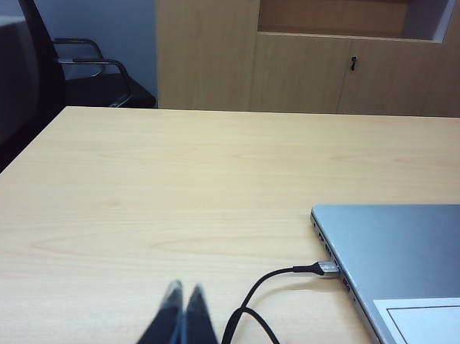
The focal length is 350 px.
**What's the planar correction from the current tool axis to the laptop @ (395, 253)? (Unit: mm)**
It's 170 mm to the right and 155 mm down in the gripper's frame.

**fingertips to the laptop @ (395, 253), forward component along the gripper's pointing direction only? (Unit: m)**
0.180 m more.

